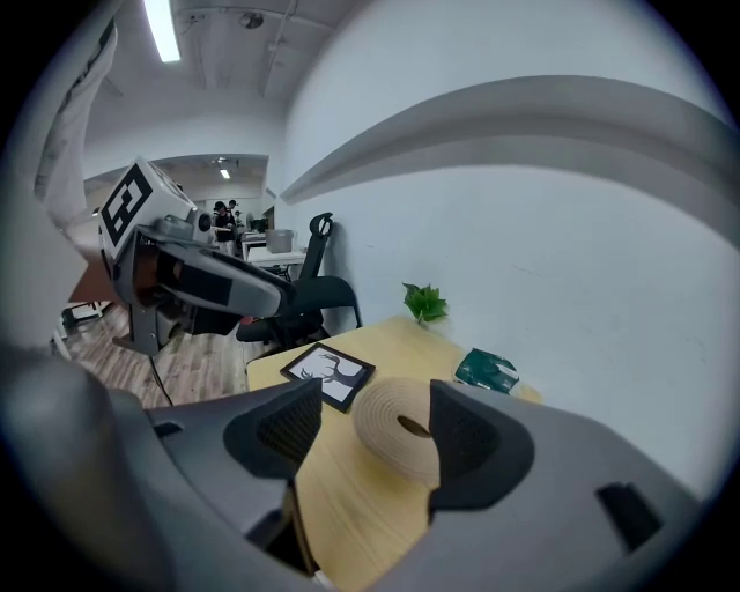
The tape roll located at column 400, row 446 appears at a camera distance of 8.9 inches.
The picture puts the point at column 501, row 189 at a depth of 15.1 inches.
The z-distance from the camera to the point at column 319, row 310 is 50.3 inches.
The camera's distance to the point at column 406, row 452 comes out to 8.5 inches.
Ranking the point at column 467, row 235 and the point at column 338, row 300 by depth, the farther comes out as the point at column 338, row 300.
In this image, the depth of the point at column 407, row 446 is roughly 8.9 inches.
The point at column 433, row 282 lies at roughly 25.1 inches from the camera.
